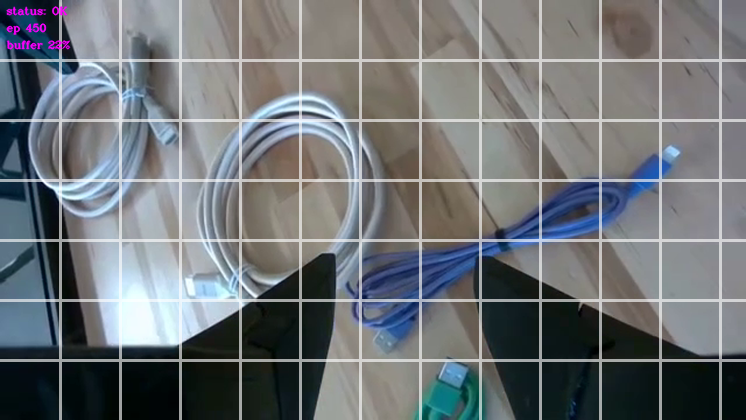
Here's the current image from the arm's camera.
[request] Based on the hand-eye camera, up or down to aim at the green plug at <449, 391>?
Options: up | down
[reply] down
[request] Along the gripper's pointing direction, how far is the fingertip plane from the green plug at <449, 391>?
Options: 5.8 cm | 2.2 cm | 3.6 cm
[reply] 5.8 cm
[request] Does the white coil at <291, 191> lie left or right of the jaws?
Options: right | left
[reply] left
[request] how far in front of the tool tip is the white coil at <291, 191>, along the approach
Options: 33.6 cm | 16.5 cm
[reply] 16.5 cm
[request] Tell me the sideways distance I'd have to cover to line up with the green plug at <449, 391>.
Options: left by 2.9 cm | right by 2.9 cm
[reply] right by 2.9 cm
